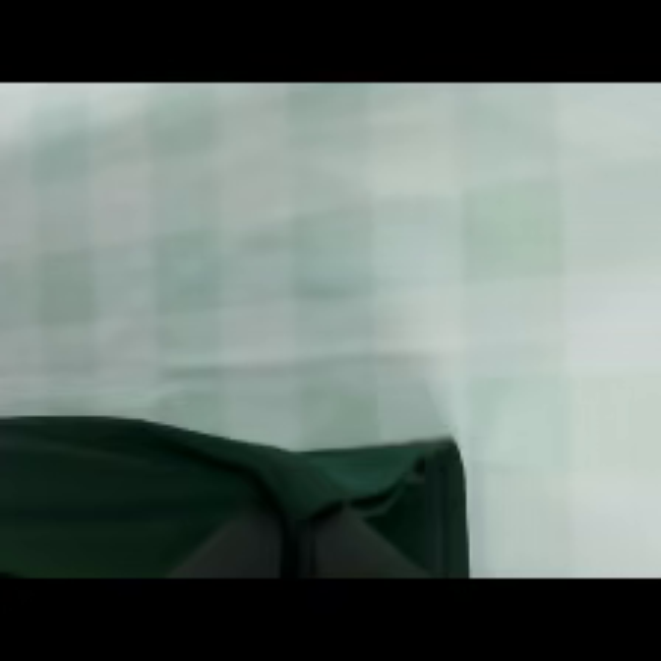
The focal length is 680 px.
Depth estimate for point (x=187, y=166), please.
13.6 in or so.
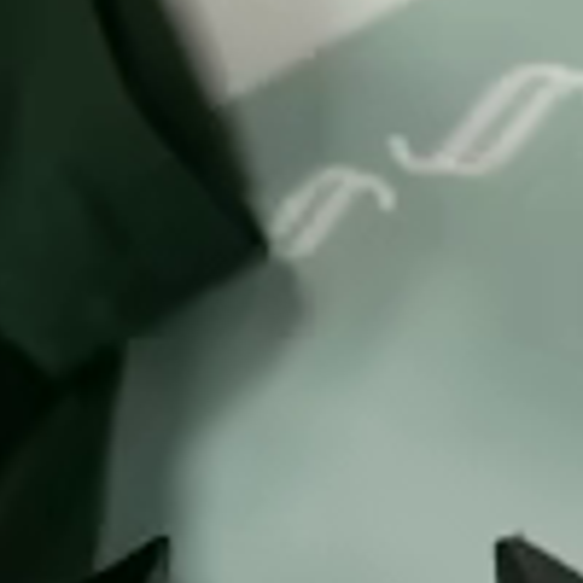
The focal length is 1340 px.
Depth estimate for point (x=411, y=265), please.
8.0 in or so.
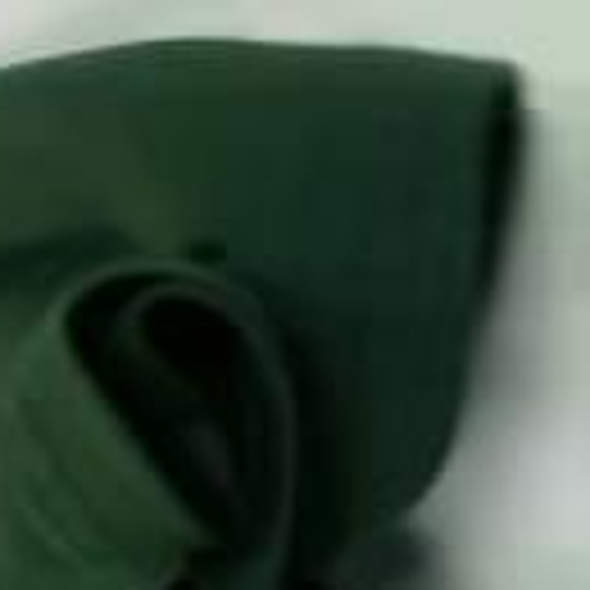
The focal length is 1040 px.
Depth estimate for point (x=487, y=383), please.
6.7 in or so.
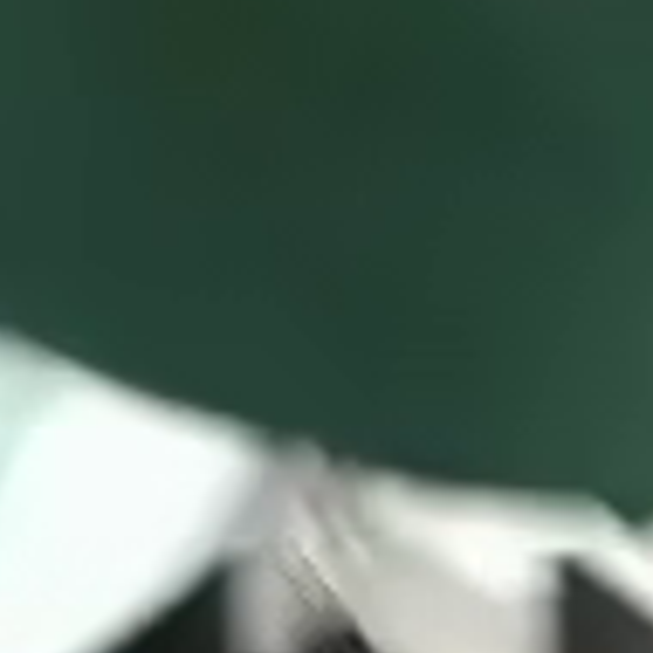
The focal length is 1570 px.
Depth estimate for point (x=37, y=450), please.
16.8 in or so.
